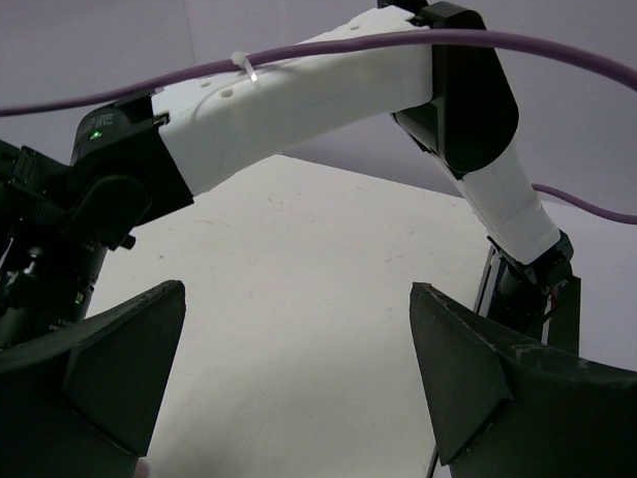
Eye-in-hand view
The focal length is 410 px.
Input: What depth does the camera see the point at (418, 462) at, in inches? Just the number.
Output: 16.5
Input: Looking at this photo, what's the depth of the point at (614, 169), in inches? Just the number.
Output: 27.4
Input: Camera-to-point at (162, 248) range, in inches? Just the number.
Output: 26.7
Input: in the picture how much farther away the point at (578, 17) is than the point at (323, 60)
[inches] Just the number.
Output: 13.9
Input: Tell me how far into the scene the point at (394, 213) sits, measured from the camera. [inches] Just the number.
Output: 29.7
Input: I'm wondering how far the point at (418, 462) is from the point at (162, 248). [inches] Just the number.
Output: 19.7
